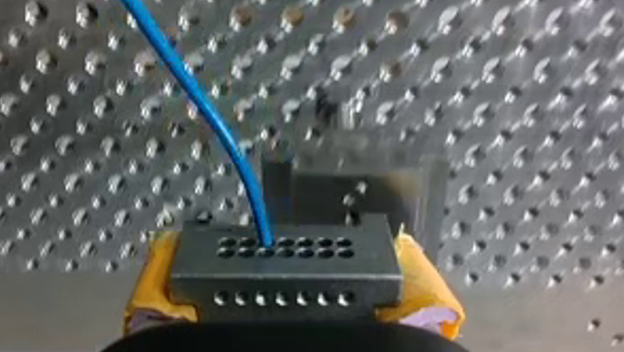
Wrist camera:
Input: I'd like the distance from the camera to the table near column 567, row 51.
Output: 25.6 cm.
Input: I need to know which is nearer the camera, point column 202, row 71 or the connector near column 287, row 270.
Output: The connector near column 287, row 270.
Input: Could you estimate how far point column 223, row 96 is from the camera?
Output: 26.6 cm.
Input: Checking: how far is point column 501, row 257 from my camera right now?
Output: 31.9 cm.
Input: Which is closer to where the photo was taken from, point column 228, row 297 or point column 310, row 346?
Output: Point column 310, row 346.
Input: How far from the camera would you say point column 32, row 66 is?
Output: 25.8 cm.
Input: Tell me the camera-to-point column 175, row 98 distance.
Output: 26.7 cm.
